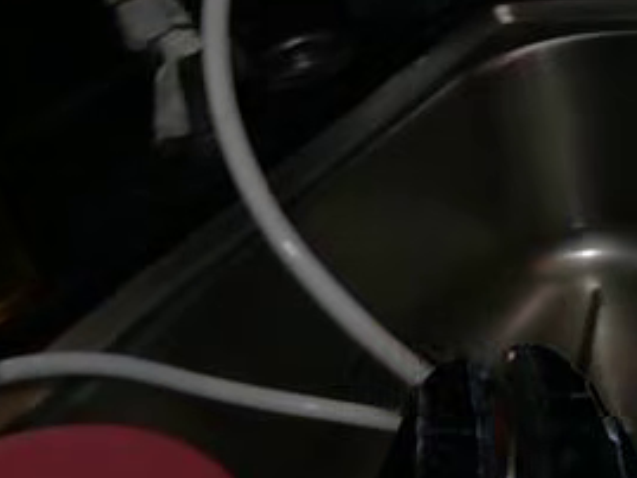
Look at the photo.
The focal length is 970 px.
Prompt: Is it the case that pixel (x=119, y=22) is closer to the camera than pixel (x=533, y=417)? Write 1 for yes and 0 for no.
Response: 0

Prompt: How far is pixel (x=635, y=325) from me, looking through this camera? Roughly is fine. Reply in plain English.
Response: 65 cm.

Prompt: What is the depth value of pixel (x=458, y=41)? Roughly is fine. Reply in plain English.
Response: Somewhere near 66 cm.

